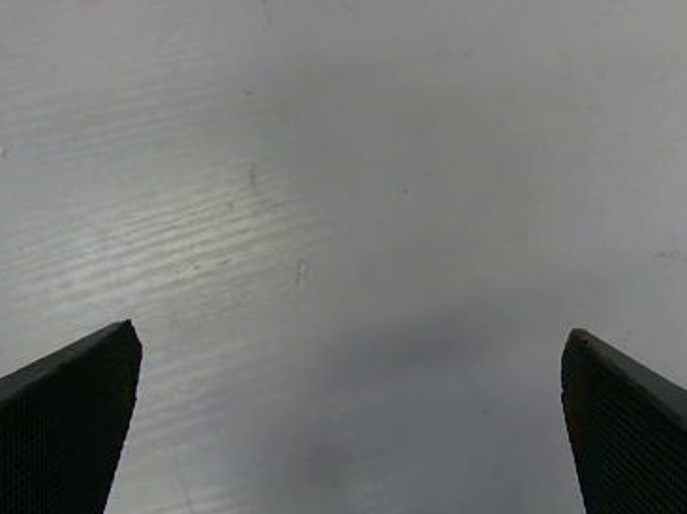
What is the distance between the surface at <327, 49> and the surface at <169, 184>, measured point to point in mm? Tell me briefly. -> The distance is about 78 mm.
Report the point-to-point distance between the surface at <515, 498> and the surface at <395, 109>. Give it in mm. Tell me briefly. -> 154 mm or so.
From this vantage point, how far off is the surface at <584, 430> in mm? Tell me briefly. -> Looks like 129 mm.
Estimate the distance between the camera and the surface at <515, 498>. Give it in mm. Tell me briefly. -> Roughly 275 mm from the viewpoint.
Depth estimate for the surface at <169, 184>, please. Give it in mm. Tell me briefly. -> About 273 mm from the camera.
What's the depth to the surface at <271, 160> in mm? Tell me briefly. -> I'd estimate 276 mm.
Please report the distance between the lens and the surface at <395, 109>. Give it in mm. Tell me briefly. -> It's about 281 mm away.
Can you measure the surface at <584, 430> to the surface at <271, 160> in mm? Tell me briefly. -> Looks like 176 mm.
